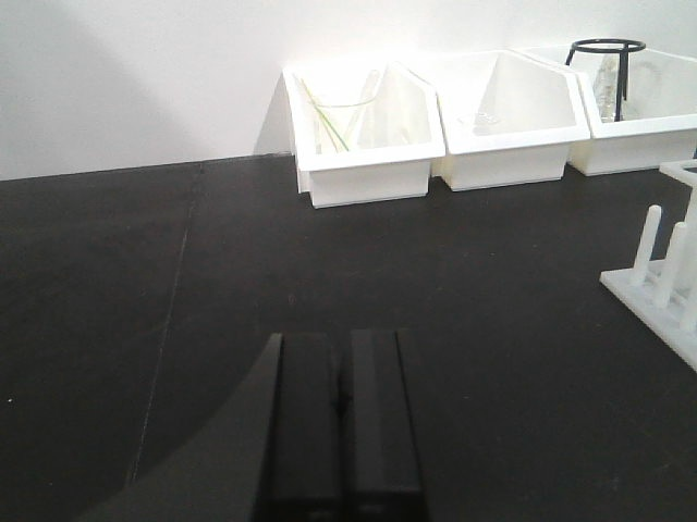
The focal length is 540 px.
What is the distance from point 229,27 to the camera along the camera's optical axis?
703 mm

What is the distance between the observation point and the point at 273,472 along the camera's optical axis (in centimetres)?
7.7

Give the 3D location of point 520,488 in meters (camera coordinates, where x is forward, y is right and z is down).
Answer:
(0.281, 0.095, 0.130)

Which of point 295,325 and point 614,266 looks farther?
point 614,266

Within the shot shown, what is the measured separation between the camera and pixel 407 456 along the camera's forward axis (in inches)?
3.04

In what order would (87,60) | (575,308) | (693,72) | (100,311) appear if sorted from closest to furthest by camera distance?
(575,308), (100,311), (693,72), (87,60)

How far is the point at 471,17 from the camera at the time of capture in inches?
29.20

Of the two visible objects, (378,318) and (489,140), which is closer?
(378,318)

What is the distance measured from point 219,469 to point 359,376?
30mm

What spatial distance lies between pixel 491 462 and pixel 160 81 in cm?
62.8

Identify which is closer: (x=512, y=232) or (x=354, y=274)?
(x=354, y=274)

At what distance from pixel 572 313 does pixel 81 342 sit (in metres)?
0.374

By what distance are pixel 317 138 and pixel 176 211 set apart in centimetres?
18.3

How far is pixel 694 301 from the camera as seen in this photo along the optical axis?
1.175 feet

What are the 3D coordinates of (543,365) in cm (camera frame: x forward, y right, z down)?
(36.2, 13.9, 8.6)

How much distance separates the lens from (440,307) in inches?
16.79

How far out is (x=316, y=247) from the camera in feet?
1.726

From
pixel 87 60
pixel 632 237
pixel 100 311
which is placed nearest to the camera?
pixel 100 311

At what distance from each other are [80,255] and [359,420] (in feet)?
1.720

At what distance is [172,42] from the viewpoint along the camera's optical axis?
27.63 inches

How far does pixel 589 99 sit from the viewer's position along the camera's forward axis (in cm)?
59.5

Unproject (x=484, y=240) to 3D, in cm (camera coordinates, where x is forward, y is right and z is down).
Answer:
(51.5, 14.2, 0.3)

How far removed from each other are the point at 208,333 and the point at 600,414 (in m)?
0.274
